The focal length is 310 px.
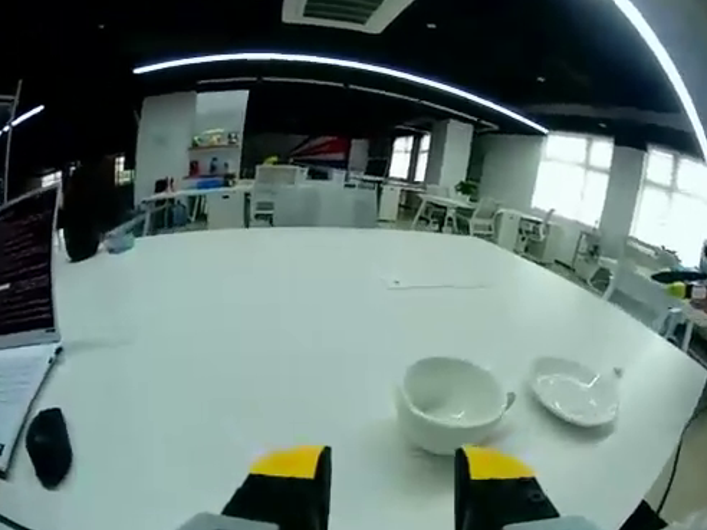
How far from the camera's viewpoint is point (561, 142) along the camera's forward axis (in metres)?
4.482

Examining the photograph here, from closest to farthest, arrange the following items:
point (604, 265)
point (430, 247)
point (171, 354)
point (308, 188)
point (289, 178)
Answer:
1. point (171, 354)
2. point (430, 247)
3. point (308, 188)
4. point (604, 265)
5. point (289, 178)

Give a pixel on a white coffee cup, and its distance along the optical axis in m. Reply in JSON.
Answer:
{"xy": [456, 400], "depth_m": 0.279}

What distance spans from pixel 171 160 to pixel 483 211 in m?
5.204

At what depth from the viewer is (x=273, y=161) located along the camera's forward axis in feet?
17.738

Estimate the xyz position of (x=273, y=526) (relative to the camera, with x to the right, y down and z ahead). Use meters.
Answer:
(-0.022, 0.063, 0.052)

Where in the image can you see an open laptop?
(10, 273)

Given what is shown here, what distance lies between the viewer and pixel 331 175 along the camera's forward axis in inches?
220.34

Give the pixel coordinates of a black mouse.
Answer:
[48,445]

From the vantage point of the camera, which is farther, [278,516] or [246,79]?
[246,79]

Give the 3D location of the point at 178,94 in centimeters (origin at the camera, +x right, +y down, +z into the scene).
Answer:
(-313.9, -315.8, 413.6)

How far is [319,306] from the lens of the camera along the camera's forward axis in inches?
20.79

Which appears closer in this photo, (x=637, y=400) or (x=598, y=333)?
(x=637, y=400)

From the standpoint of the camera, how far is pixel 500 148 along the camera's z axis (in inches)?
229.62

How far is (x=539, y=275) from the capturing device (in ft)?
2.994

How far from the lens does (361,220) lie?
1.378m

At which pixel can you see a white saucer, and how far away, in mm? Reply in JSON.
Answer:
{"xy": [576, 394], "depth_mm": 320}

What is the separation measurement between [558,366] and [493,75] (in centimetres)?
420.6

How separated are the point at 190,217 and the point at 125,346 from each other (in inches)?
179.34

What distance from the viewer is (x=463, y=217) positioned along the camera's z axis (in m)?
4.309

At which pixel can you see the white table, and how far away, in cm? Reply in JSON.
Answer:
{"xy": [262, 328], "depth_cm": 44.3}

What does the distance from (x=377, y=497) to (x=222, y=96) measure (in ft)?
15.329
